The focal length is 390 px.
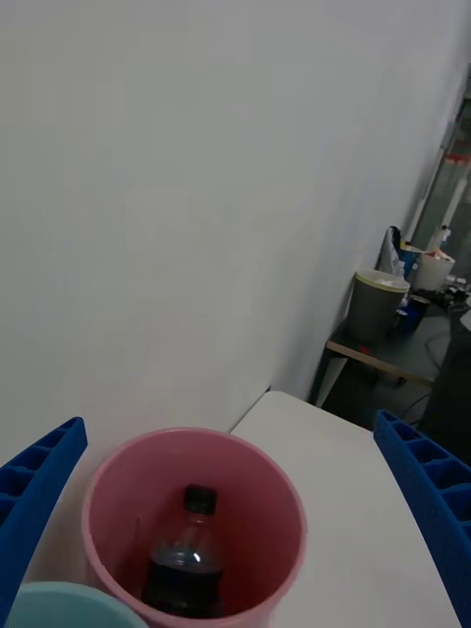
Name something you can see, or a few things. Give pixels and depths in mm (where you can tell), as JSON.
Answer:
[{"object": "pink bin", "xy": [276, 510], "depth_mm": 330}, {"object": "PET bottle", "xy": [185, 564]}]

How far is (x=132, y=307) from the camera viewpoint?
0.329 meters

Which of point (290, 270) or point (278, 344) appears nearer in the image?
point (290, 270)

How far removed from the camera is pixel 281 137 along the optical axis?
480mm

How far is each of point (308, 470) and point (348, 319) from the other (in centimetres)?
98.2

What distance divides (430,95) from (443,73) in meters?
0.318

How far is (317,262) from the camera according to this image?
0.867 meters

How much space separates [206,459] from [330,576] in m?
0.269

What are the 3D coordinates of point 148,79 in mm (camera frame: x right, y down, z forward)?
(-58, -162, 261)

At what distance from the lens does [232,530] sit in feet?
1.238

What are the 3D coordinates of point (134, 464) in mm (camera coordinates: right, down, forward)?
(-86, 129, 334)

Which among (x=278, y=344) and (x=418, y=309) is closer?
(x=278, y=344)

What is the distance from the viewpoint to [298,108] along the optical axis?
1.639 feet

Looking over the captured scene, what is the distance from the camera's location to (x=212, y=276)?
0.437 meters

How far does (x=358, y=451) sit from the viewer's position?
0.712m

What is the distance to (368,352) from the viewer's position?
1409 millimetres

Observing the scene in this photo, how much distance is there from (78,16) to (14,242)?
12.6cm

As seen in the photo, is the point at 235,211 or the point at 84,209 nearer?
the point at 84,209
